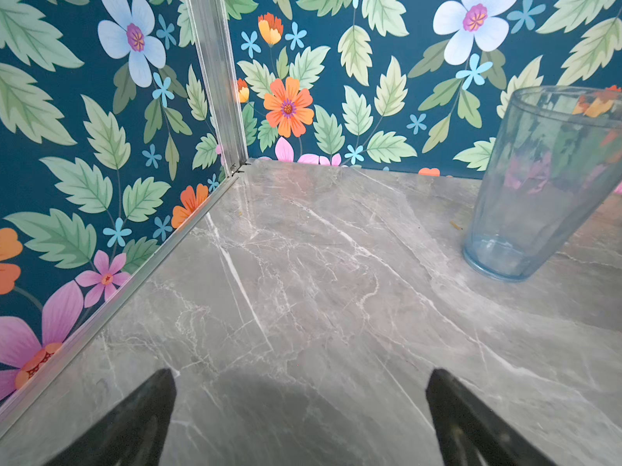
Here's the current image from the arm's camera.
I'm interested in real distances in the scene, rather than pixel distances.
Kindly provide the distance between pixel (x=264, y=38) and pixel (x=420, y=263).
Approximately 37.4 centimetres.

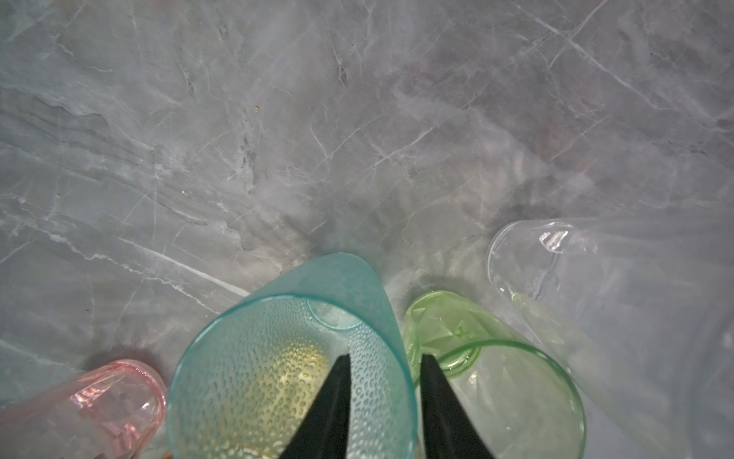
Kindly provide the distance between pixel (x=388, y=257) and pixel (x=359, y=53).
Approximately 13.9 centimetres.

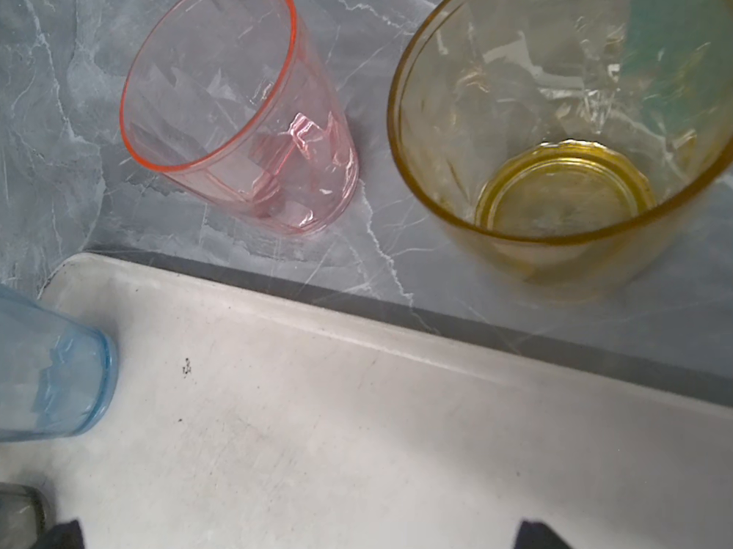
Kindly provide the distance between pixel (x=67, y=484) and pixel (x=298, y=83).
Approximately 23.8 centimetres.

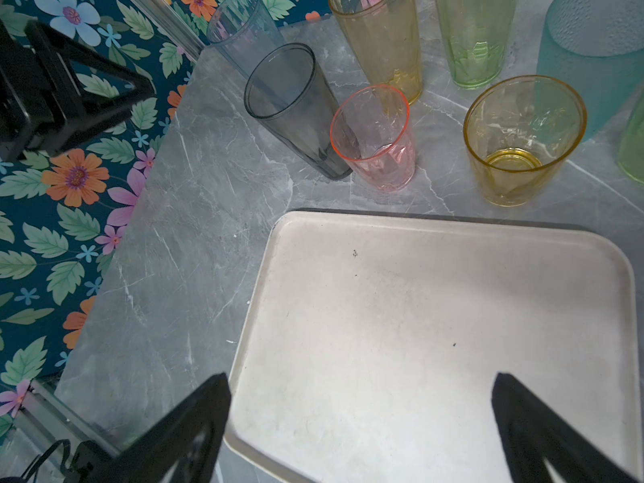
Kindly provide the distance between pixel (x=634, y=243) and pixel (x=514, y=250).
Approximately 9.3 centimetres.

